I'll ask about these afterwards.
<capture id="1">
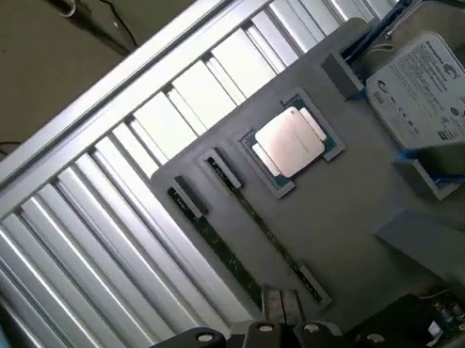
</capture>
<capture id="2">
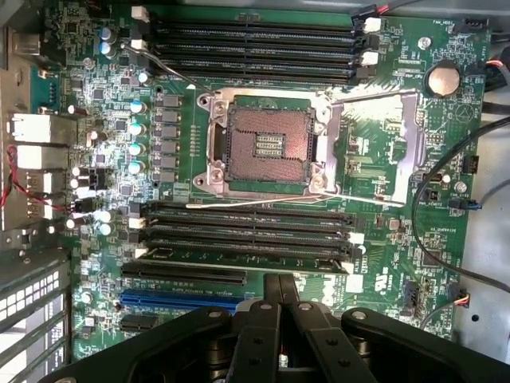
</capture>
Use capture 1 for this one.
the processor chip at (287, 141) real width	4 cm
